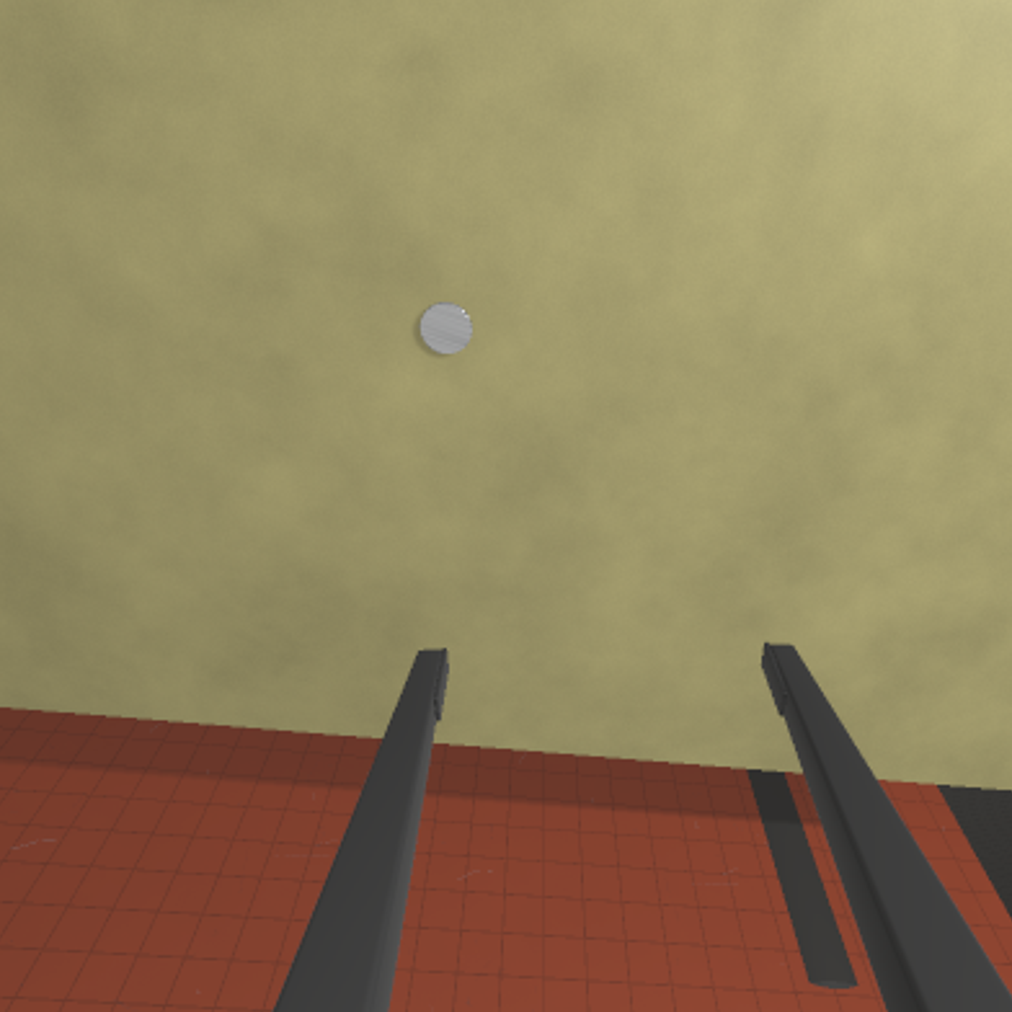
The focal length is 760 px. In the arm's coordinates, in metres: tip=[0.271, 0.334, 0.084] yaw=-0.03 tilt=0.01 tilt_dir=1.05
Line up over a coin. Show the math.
Coin: pixel (445, 329)
Going straight down, the gripper lands at: (577, 394)
Error right in the picture ≈ -0.047 m
Error up in the picture ≈ 0.026 m
Picture right, in the arm's axes = (cos(yaw), sin(yaw)) = (cos(-0.03), sin(-0.03)) = (1.000, -0.030)
Picture up, in the arm's axes = (-sin(yaw), cos(yaw)) = (0.030, 1.000)
Move = error right × picture right + error up × picture up = -0.047 × (1.000, -0.030) + 0.026 × (0.030, 1.000) = (-0.046, 0.027) m
New position = tip + move = (0.271, 0.334) + (-0.046, 0.027) = (0.225, 0.361) m
Length of the move = √((-0.046)² + 0.027²) = 0.053 m
Lined up to begin with (within 0.02 m)? 0.053 ≥ 0.02, so no
